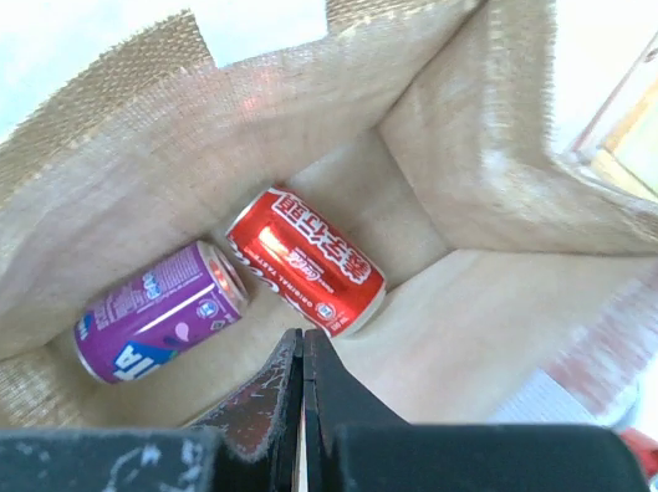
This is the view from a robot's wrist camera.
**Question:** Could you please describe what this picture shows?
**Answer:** A dark gripper is poised over an open, beige woven bag with a red drink can and a purple drink can lying inside it.

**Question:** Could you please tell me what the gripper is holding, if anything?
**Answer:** Nothing; its jaws are closed and empty.

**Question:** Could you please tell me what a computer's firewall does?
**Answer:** A firewall monitors network traffic and blocks connections that its rules don't allow.

**Question:** Wider than 0.11 meters? I mean the red cola can at <306, 262>. Answer yes or no.
**Answer:** no

**Question:** How long do you think the red cola can at <306, 262> is? Tell me briefly.
**Answer:** 0.11 meters.

**Question:** I want to know how far the purple can at <157, 314> is from the camera. Tell me briefly.
**Answer:** Estimated at 0.32 meters.

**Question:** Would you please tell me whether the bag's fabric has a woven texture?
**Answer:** Yes, the bag's fabric looks coarsely woven.

